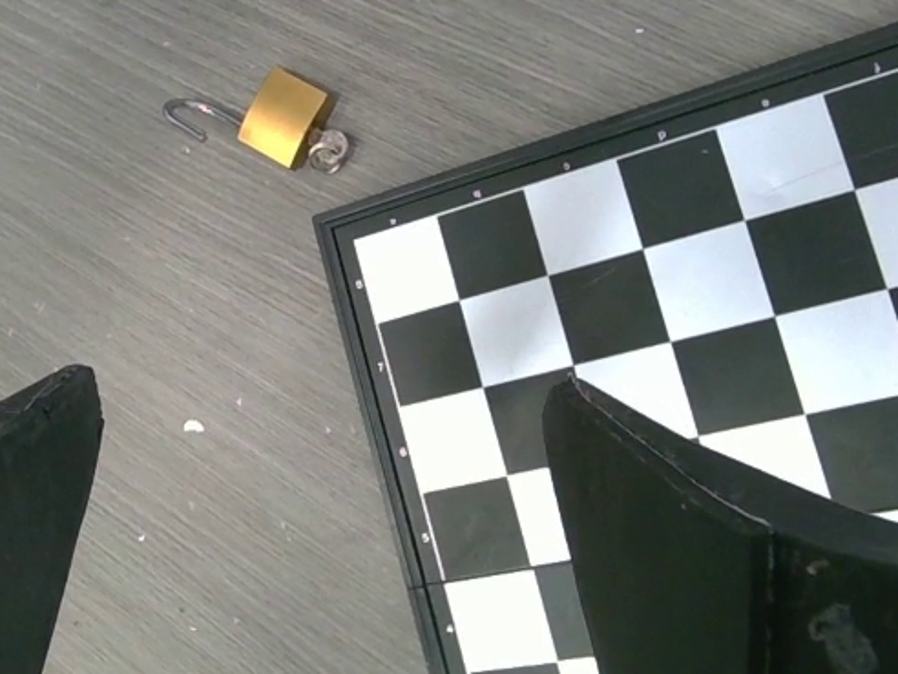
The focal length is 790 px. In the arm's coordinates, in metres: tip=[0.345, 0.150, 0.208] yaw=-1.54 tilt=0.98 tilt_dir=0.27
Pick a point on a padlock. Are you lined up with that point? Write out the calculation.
Padlock: pixel (281, 132)
Going straight down, the gripper lands at: (471, 368)
Offset right in the picture ≈ -0.084 m
Offset up in the picture ≈ 0.103 m
Picture right, in the arm's axes = (cos(yaw), sin(yaw)) = (cos(-1.54), sin(-1.54)) = (0.031, -1.000)
Picture up, in the arm's axes = (-sin(yaw), cos(yaw)) = (1.000, 0.031)
Move = offset right × picture right + offset up × picture up = -0.084 × (0.031, -1.000) + 0.103 × (1.000, 0.031) = (0.100, 0.087) m
Target = tip + move = (0.345, 0.150) + (0.100, 0.087) = (0.445, 0.237) m
Distance to move = √(0.100² + 0.087²) = 0.133 m
Lined up (within 0.02 m)? 0.133 ≥ 0.02, so no
